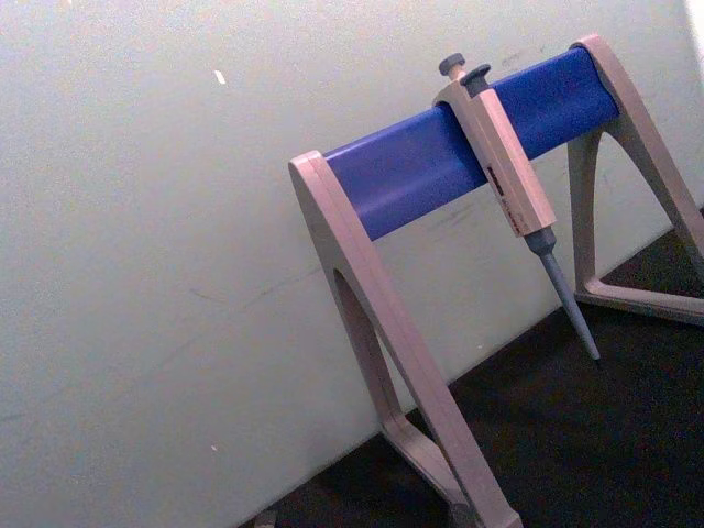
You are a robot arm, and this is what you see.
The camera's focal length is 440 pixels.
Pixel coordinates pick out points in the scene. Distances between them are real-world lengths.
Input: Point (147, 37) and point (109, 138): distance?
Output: around 0.088 meters
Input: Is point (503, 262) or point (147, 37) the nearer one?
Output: point (147, 37)
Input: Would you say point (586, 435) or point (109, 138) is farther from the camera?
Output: point (109, 138)
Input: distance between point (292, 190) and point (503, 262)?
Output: around 0.230 meters
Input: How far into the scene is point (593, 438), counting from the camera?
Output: around 0.282 meters
